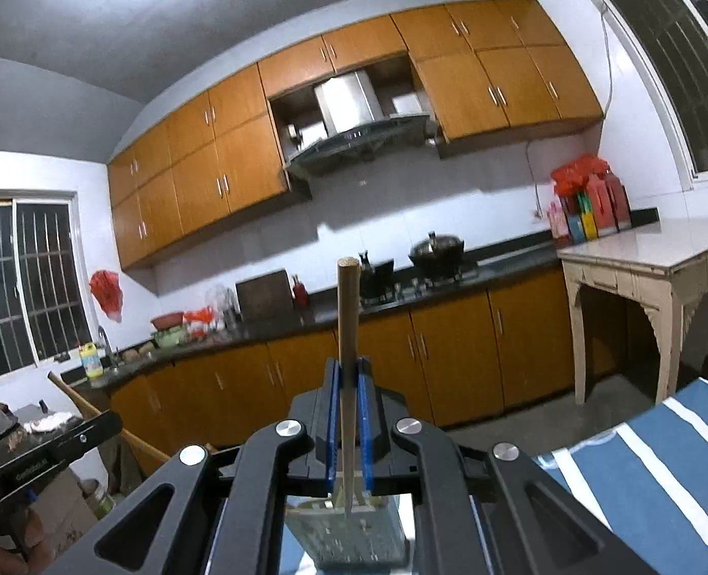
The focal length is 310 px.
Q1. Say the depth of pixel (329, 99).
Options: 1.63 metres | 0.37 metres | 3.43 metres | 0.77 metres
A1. 1.63 metres

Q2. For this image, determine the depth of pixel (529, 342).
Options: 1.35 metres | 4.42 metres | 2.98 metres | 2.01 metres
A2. 1.35 metres

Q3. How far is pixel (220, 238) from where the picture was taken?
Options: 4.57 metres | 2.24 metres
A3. 2.24 metres

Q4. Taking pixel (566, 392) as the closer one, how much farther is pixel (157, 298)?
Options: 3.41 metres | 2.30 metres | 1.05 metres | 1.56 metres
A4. 1.05 metres

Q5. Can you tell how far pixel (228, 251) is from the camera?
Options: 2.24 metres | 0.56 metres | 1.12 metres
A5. 2.24 metres

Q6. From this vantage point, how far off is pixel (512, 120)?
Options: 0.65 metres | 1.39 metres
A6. 1.39 metres

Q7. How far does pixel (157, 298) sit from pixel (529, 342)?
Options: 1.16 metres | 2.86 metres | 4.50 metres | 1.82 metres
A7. 2.86 metres

